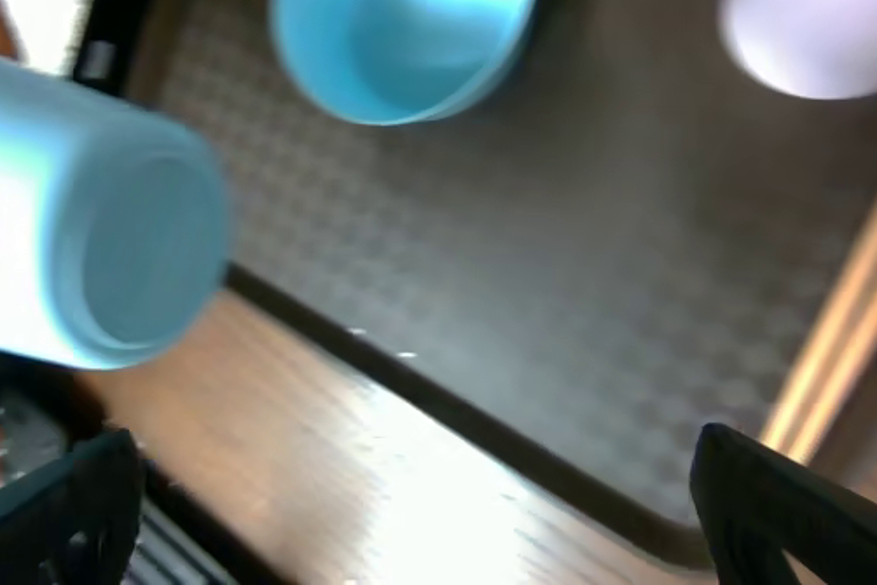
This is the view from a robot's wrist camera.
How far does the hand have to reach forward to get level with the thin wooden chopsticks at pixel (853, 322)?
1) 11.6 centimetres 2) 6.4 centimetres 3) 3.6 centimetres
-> 1)
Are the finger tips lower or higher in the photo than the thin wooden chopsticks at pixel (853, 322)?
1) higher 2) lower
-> 2)
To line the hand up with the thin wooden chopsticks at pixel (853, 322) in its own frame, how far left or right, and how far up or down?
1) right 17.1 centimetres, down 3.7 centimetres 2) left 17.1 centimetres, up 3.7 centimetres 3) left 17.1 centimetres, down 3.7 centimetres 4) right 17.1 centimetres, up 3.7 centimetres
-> 1)
